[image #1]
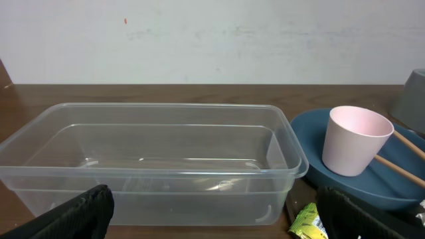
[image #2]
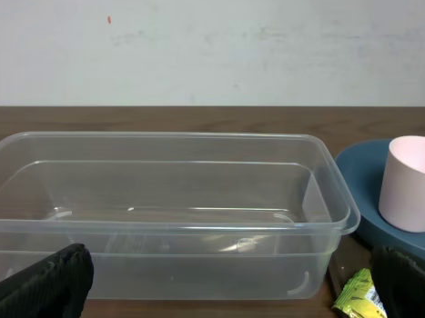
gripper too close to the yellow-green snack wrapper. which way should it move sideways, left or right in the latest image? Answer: left
